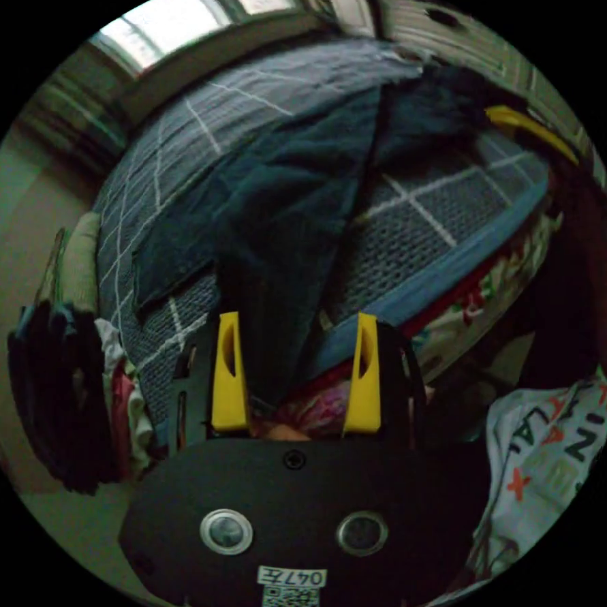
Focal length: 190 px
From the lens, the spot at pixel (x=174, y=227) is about 0.40 meters away.
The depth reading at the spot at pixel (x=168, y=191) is 0.46 meters.
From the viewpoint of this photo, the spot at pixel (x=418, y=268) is 0.25 meters away.
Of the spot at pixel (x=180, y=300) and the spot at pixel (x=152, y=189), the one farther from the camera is the spot at pixel (x=152, y=189).
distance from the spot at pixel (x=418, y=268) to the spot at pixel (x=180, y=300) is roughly 0.43 meters
